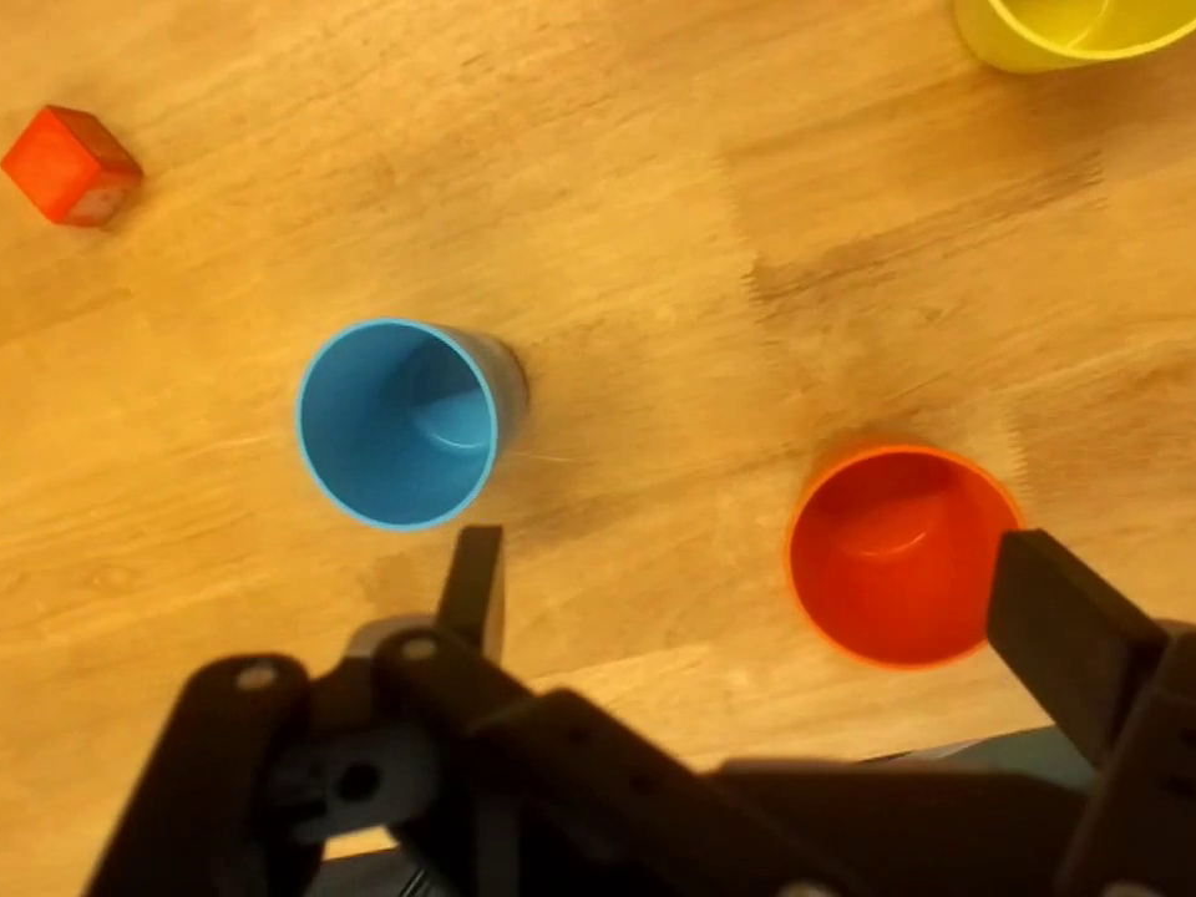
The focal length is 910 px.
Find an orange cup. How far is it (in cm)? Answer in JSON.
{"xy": [892, 567], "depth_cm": 37.6}
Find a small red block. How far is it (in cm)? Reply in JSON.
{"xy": [66, 168], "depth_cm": 39.2}
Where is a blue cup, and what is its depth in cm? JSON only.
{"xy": [394, 430], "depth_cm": 39.3}
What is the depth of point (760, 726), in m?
0.412
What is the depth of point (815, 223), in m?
0.363
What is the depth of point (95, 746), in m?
0.490
